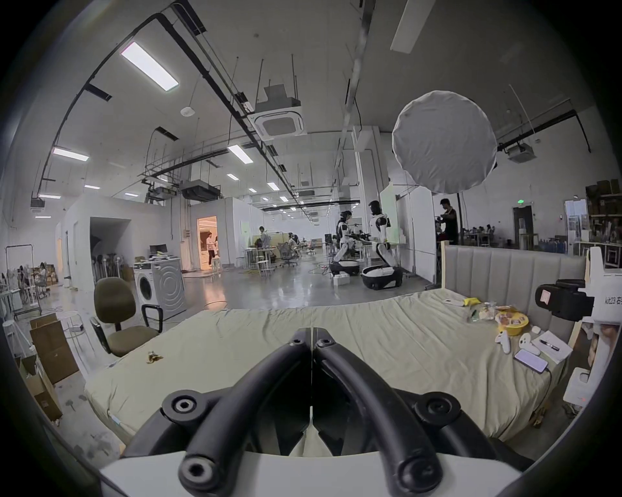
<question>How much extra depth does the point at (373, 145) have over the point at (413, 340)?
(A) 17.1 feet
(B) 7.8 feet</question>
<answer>A</answer>
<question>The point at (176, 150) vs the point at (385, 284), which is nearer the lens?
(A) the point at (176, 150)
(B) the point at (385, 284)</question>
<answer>B</answer>
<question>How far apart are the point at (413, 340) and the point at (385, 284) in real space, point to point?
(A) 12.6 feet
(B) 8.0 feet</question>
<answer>B</answer>
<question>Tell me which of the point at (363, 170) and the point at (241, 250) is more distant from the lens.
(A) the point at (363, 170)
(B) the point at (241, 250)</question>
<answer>B</answer>
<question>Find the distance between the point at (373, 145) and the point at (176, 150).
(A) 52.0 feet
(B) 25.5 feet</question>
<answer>B</answer>
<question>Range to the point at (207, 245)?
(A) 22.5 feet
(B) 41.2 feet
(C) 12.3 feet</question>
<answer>A</answer>
